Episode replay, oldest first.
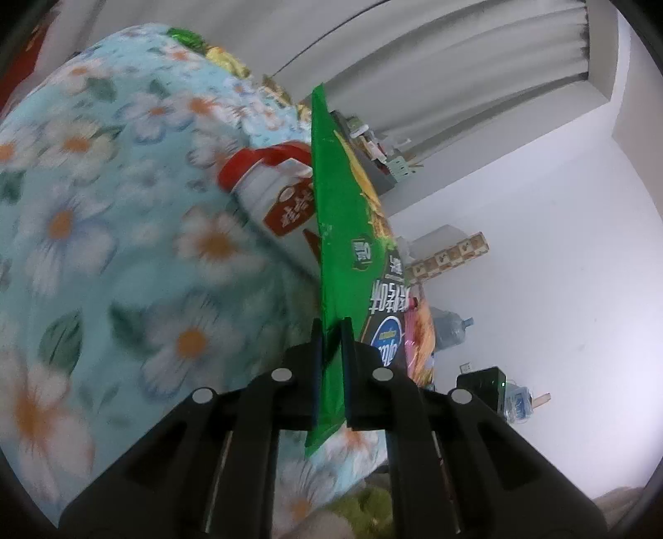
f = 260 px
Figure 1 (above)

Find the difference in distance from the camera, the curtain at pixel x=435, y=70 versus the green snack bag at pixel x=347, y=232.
Approximately 867 mm.
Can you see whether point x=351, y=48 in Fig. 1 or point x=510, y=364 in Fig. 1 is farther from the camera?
Point x=510, y=364 in Fig. 1 is further away.
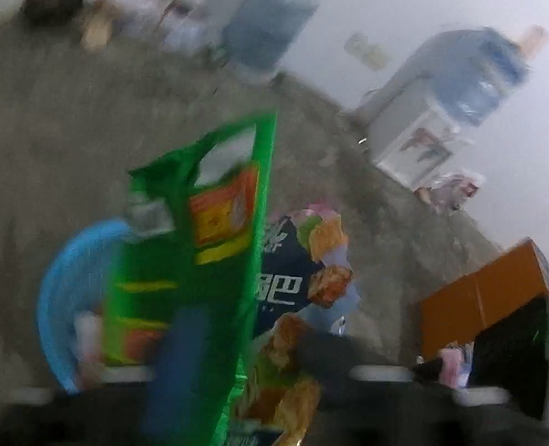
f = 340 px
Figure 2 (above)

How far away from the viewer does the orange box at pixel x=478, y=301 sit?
826 mm, roughly.
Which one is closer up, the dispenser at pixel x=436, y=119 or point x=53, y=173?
It looks like point x=53, y=173 is nearer.
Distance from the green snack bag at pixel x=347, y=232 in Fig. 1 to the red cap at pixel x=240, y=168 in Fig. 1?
approx 112 mm
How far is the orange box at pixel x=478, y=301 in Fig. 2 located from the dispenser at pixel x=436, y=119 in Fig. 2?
680 mm or so.
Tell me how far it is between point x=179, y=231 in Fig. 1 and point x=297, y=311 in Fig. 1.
I get 111 mm.
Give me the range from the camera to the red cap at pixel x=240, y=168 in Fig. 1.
188 mm from the camera.
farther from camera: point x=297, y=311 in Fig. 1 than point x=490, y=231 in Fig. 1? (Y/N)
N
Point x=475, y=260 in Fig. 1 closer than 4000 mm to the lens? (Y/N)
Y
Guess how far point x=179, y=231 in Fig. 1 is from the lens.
The depth is 141 mm.
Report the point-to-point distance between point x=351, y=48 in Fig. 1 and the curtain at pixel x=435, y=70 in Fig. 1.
About 558 mm apart.
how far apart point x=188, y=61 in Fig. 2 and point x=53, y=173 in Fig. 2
Roughly 662 mm in a straight line.
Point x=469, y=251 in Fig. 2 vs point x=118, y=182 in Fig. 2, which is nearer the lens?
Point x=118, y=182 in Fig. 2 is nearer.
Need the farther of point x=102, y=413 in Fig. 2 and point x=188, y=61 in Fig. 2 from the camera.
I'd go with point x=188, y=61 in Fig. 2.
